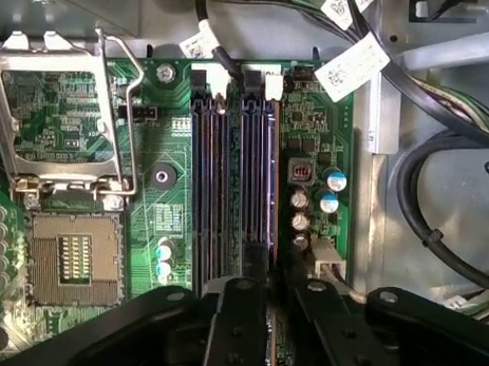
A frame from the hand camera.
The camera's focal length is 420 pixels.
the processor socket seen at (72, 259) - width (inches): 1.6
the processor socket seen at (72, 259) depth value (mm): 180
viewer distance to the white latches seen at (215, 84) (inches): 6.2
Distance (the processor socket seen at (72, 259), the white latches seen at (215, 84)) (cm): 10.0
